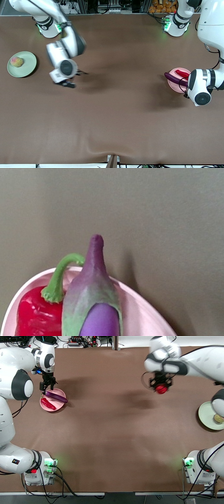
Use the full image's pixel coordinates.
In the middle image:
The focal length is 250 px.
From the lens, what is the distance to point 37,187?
244 mm

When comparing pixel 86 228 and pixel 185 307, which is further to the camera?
pixel 86 228

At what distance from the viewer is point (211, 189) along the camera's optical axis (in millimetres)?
158

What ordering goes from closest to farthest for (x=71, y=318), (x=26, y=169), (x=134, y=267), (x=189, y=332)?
(x=71, y=318)
(x=189, y=332)
(x=134, y=267)
(x=26, y=169)

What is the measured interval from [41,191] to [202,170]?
0.148 metres

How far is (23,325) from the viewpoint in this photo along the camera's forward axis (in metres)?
0.197

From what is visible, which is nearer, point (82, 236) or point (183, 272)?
point (183, 272)

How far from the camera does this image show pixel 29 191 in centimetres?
25.1

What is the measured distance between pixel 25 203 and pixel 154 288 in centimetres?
15.8

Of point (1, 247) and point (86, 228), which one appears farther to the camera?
point (1, 247)

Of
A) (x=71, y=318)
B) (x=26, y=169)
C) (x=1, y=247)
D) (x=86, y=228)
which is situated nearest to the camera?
(x=71, y=318)

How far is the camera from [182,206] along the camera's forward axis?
6.60 inches

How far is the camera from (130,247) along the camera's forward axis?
19.0cm

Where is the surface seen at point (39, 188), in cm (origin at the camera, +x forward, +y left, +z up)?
(24.2, 7.0, 6.1)

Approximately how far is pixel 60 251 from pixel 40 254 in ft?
0.093

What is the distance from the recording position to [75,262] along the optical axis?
18.0 cm

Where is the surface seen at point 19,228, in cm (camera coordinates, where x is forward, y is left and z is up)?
(26.1, 9.6, 2.4)

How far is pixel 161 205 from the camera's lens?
17.6cm

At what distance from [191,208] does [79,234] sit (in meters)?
0.095

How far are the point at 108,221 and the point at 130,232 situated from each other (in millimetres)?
22

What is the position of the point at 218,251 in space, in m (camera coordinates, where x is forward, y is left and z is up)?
(0.156, -0.066, 0.000)

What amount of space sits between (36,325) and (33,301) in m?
0.020

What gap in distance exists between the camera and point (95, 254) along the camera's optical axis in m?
0.149
